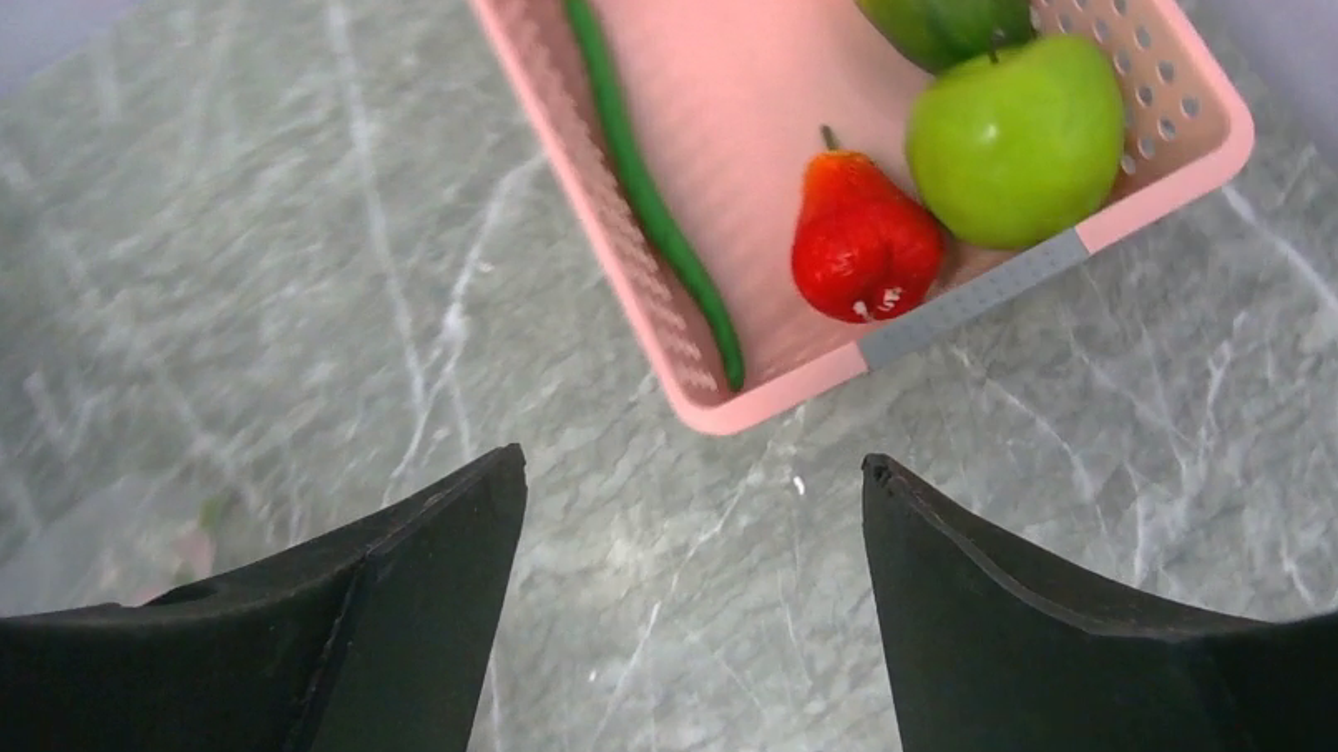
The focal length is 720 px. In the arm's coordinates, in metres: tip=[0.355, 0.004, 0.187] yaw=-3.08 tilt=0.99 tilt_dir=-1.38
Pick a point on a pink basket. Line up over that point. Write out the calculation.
Pink basket: at (754, 58)
Going straight down, the gripper lands at: (785, 459)
Error right in the picture ≈ -0.012 m
Error up in the picture ≈ 0.189 m
Picture right, in the arm's axes = (cos(yaw), sin(yaw)) = (cos(-3.08), sin(-3.08)) = (-0.998, -0.062)
Picture up, in the arm's axes = (-sin(yaw), cos(yaw)) = (0.062, -0.998)
Move = error right × picture right + error up × picture up = -0.012 × (-0.998, -0.062) + 0.189 × (0.062, -0.998) = (0.024, -0.188) m
New position = tip + move = (0.355, 0.004) + (0.024, -0.188) = (0.379, -0.184) m
Distance to move = √(0.024² + (-0.188)²) = 0.190 m
Already lined up (within 0.02 m)? 0.190 ≥ 0.02, so no
